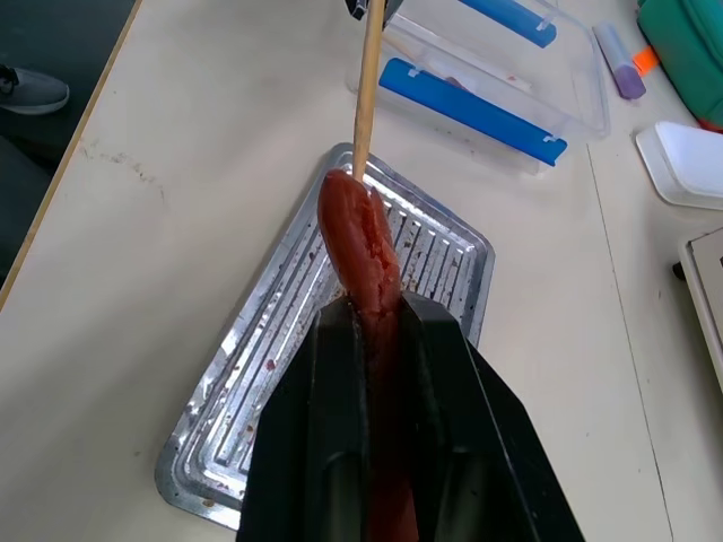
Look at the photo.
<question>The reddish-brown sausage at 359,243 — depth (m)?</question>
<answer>0.091 meters from the camera.</answer>
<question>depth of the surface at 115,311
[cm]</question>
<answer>Somewhere near 21.4 centimeters.</answer>
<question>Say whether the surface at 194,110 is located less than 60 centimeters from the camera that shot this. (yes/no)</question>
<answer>yes</answer>
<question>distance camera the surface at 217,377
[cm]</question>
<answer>Roughly 20.2 centimeters from the viewpoint.</answer>
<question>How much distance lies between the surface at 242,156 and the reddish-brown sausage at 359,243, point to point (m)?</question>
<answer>~0.206 meters</answer>
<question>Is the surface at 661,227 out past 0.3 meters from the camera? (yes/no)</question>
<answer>yes</answer>
